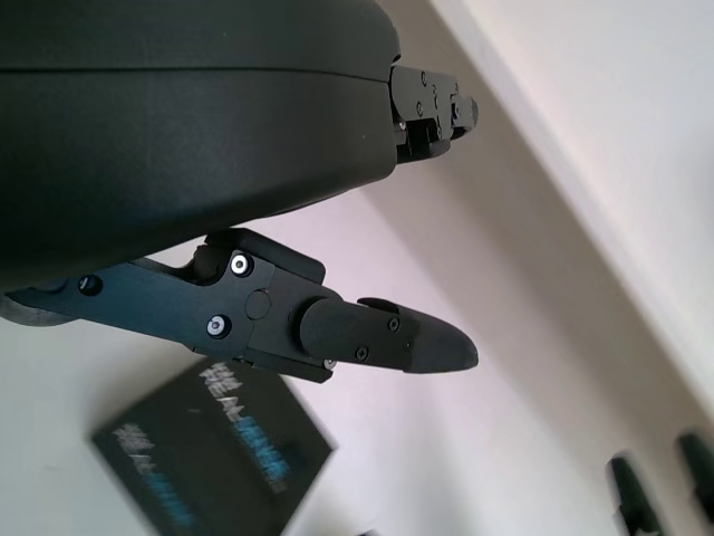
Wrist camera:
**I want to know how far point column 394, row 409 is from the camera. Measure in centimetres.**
Around 32.3 centimetres.

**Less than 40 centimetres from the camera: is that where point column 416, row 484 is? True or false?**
true

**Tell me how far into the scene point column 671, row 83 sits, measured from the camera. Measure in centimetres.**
Somewhere near 38.7 centimetres.

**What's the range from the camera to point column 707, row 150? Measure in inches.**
Maybe 15.9 inches.

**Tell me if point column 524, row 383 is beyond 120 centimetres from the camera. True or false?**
false

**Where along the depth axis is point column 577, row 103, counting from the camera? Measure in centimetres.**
Looks like 41.1 centimetres.

